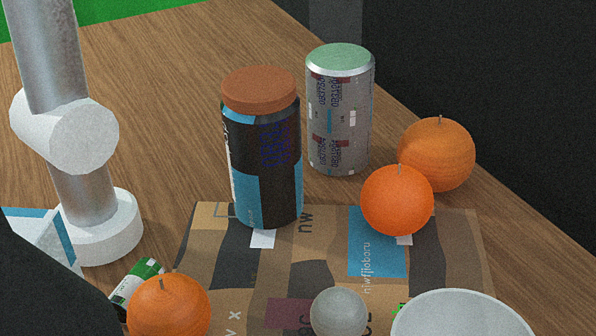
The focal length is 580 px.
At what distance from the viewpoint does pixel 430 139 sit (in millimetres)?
537

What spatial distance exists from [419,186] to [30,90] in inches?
12.38

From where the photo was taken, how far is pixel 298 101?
1.597ft

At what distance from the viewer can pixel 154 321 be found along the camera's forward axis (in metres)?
0.400

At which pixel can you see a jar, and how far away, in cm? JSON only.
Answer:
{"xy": [263, 145], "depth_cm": 47.5}

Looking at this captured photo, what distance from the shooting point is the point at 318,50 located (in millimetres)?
562

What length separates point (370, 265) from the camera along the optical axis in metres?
0.500

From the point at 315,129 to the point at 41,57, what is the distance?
26.0 cm

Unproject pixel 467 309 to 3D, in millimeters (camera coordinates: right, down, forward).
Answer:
(125, 104, 431)

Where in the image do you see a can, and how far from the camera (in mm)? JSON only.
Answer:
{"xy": [339, 108], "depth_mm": 547}

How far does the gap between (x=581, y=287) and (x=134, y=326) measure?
0.352 m

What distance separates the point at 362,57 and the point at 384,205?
0.147 metres

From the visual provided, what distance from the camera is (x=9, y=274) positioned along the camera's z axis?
0.608 feet

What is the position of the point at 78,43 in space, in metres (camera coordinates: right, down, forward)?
(-0.162, -0.092, 0.430)

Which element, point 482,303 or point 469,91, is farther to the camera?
point 469,91

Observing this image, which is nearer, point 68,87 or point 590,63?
point 68,87

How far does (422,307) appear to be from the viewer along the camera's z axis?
428mm

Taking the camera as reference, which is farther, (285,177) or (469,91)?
(469,91)

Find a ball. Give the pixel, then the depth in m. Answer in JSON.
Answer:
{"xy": [338, 313], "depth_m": 0.411}

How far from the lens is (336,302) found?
16.34 inches
